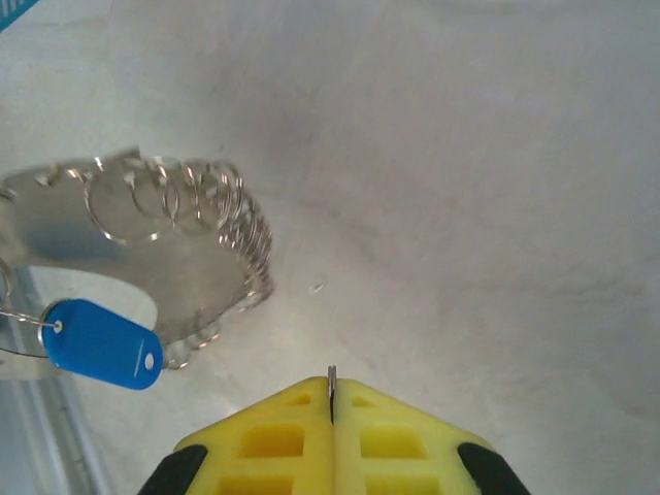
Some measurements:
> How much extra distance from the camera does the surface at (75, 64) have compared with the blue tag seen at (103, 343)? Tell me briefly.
28.3 centimeters.
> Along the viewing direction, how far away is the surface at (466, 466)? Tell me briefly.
Approximately 5.8 centimeters.
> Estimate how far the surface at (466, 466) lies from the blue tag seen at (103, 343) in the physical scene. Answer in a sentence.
It's about 10.4 centimeters.
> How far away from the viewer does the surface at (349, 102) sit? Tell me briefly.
Looks like 28.2 centimeters.
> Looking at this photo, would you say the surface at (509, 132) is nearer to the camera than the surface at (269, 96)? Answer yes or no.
Yes
